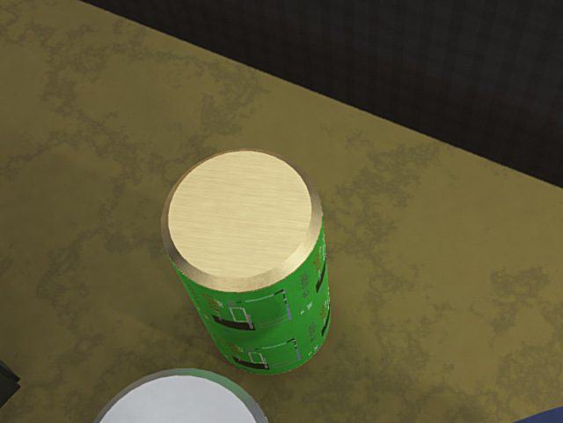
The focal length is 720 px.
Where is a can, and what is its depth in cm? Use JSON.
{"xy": [252, 256], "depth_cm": 27.8}
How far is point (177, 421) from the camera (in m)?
0.262
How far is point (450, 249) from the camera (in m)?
0.405
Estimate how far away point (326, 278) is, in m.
0.339
